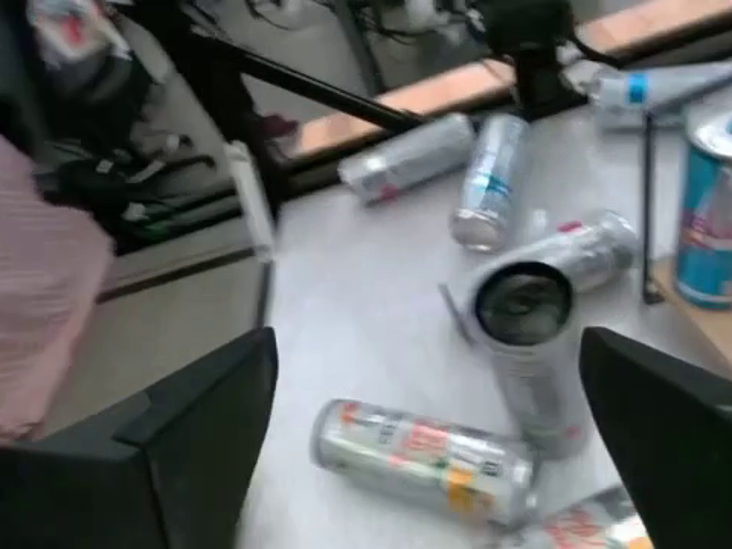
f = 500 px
Q1. With an aperture of 40 mm, is the gripper too narrow for the fallen can at pixel (424, 449)?
A1. yes

Q2. Going by the picture alone, is the fallen can at pixel (424, 449) up or down from the upright can at pixel (532, 343)? One word.
A2. down

